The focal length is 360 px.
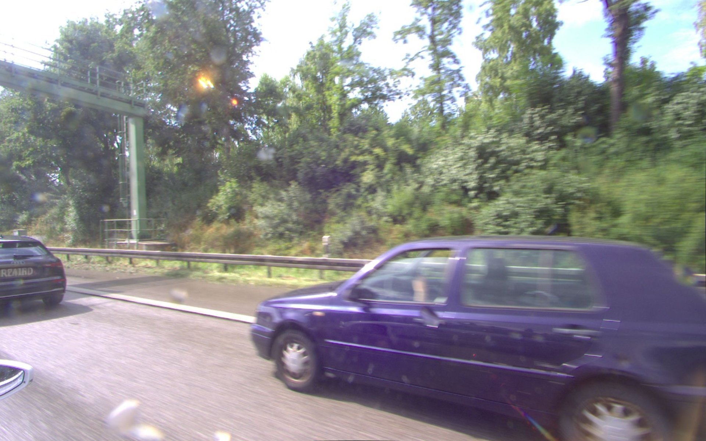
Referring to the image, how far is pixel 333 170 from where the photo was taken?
16.3 meters

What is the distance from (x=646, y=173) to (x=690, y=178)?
6.13 ft

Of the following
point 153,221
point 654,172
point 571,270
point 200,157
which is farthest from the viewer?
point 200,157

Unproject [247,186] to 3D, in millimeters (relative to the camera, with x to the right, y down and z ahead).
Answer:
(-5776, -2134, 19629)

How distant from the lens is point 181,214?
67.9ft

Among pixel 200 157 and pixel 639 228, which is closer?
pixel 639 228

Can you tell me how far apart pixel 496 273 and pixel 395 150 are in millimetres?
12059

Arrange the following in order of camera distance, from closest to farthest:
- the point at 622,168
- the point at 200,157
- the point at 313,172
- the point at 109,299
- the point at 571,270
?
the point at 571,270 → the point at 109,299 → the point at 622,168 → the point at 313,172 → the point at 200,157

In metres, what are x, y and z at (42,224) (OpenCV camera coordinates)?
(-27.19, -0.26, 31.54)

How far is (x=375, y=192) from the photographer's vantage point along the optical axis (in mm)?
14815

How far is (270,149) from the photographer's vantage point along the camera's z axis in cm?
1869

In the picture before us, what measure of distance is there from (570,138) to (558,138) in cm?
47

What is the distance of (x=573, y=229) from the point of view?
1024 centimetres

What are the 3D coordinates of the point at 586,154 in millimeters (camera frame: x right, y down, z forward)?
(7700, -2310, 11937)

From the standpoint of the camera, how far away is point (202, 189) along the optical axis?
2141cm

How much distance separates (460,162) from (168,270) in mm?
10934

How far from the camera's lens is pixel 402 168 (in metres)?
14.9

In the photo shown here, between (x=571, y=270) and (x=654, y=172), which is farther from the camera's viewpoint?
(x=654, y=172)

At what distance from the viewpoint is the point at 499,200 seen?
10798mm

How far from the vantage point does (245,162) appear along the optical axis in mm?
21216

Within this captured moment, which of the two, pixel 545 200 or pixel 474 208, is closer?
pixel 545 200

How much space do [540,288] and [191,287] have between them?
8.67 metres

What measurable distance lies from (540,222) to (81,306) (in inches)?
431
